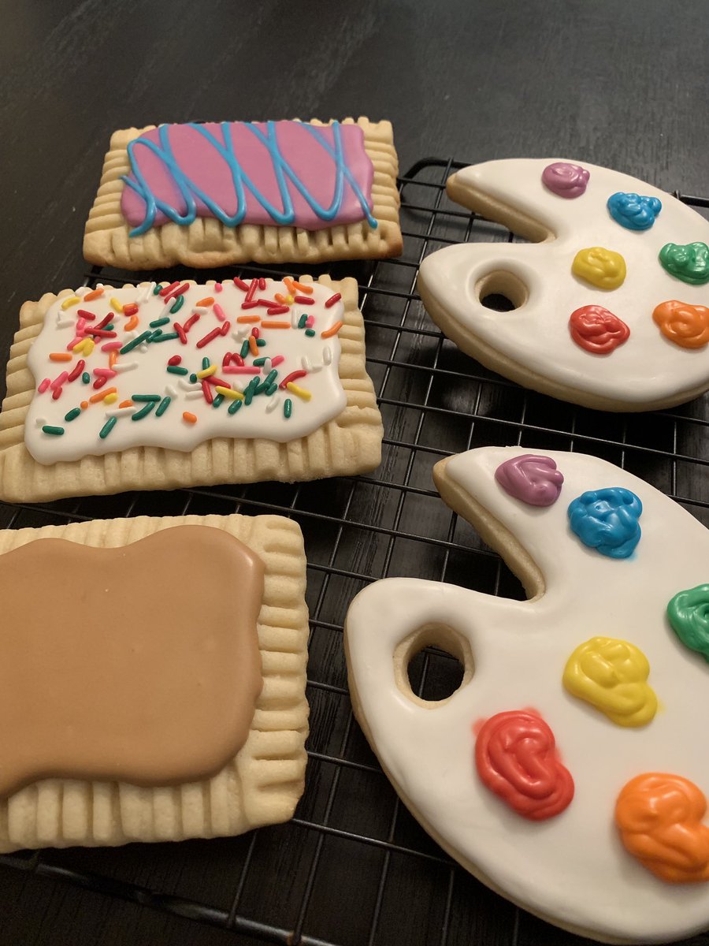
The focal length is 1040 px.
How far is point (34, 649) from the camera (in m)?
0.21
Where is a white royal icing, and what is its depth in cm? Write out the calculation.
Pixel: (178, 387)
Edge pixels: (36, 392), (339, 350)
Size in pixels = √((339 − 36)² + (392 − 350)²) = 306 px
Real size ≈ 7.2 cm
Depth = focal length × real size / size in pixels = 1040 × 7.2 / 306 = 24.5 cm
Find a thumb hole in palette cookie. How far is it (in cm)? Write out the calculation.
Pixel: (433, 664)
Edge pixels: (406, 695), (458, 634)
Size in pixels = √((458 − 406)² + (695 − 634)²) = 80 px
Real size ≈ 1.8 cm
Depth = focal length × real size / size in pixels = 1040 × 1.8 / 80 = 23.4 cm
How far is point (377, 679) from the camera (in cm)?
20.9
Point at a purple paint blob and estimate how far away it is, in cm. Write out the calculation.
Pixel: (530, 478)
Edge pixels: (496, 469), (561, 488)
Size in pixels = √((561 − 496)² + (488 − 469)²) = 68 px
Real size ≈ 1.4 cm
Depth = focal length × real size / size in pixels = 1040 × 1.4 / 68 = 21.4 cm
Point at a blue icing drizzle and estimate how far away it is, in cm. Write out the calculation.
Pixel: (242, 180)
Edge pixels: (121, 178), (354, 178)
Size in pixels = 354 − 121 = 233 px
Real size ≈ 6.2 cm
Depth = focal length × real size / size in pixels = 1040 × 6.2 / 233 = 27.7 cm
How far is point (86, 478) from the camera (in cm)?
24.0
